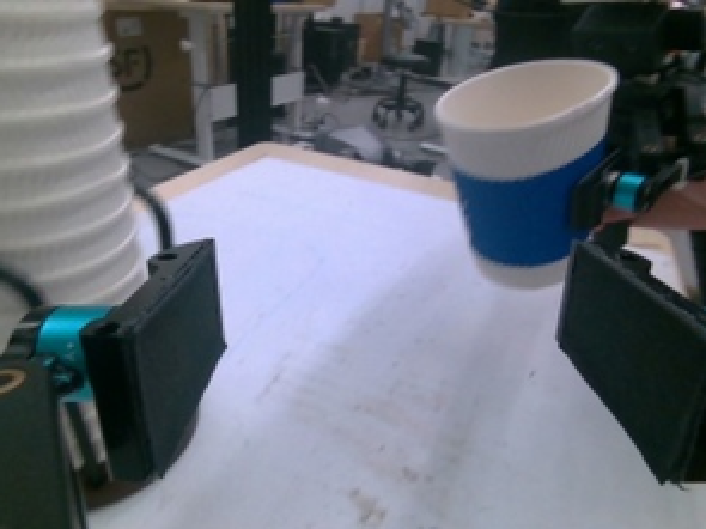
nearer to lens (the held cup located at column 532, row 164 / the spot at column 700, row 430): The spot at column 700, row 430
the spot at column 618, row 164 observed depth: 22 cm
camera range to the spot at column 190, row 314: 9 cm
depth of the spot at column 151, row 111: 242 cm
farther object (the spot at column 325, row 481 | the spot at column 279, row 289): The spot at column 279, row 289
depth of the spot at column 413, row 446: 27 cm
